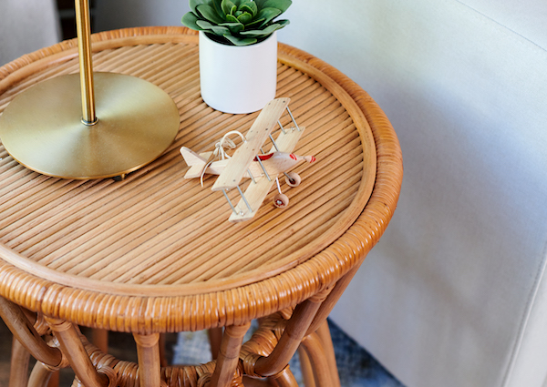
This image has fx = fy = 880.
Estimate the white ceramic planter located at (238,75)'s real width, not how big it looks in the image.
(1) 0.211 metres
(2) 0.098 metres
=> (2)
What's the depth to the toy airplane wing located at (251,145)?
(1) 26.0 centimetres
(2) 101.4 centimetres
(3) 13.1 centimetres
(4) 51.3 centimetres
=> (2)
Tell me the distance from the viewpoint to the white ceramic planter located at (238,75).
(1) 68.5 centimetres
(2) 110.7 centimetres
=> (2)
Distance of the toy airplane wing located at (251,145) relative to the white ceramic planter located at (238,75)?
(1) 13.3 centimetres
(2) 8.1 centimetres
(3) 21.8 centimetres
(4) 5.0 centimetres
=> (1)
